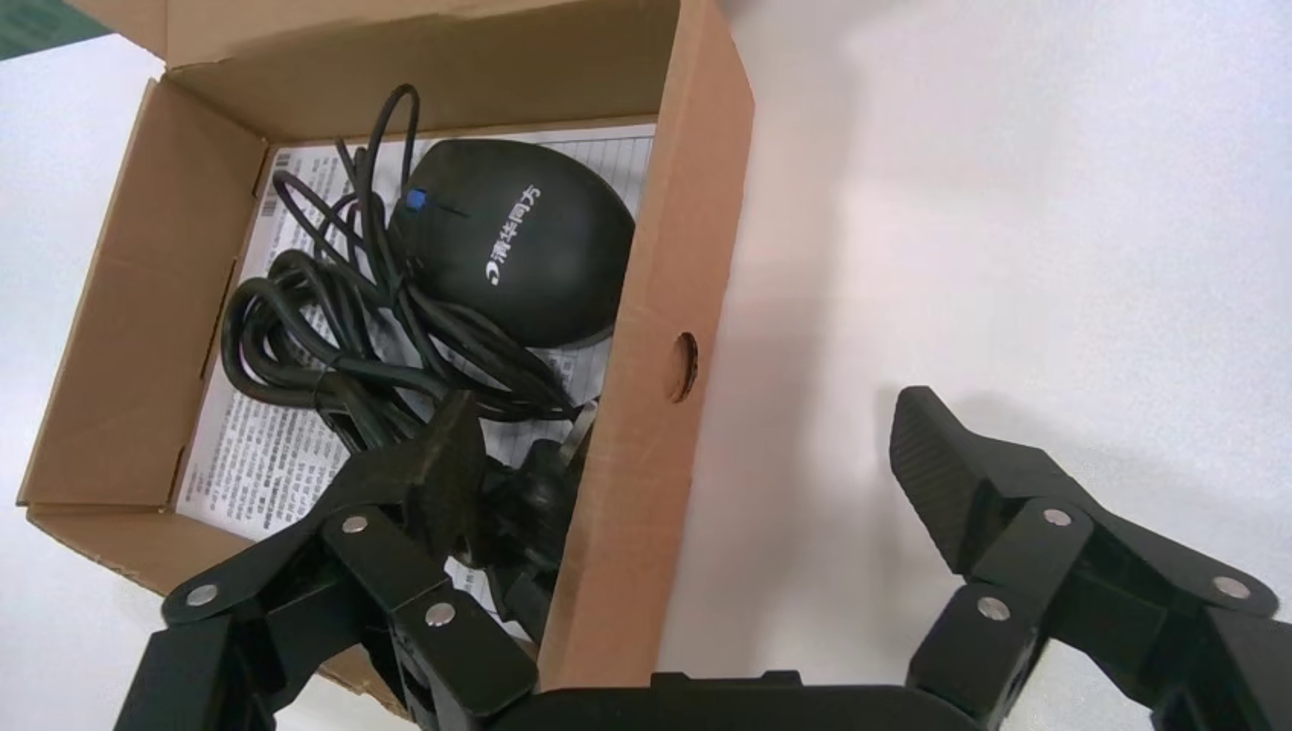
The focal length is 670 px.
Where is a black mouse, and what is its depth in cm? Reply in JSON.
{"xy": [514, 224], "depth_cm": 18.9}
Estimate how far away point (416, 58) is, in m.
0.218
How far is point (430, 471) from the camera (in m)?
0.120
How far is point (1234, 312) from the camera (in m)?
0.146
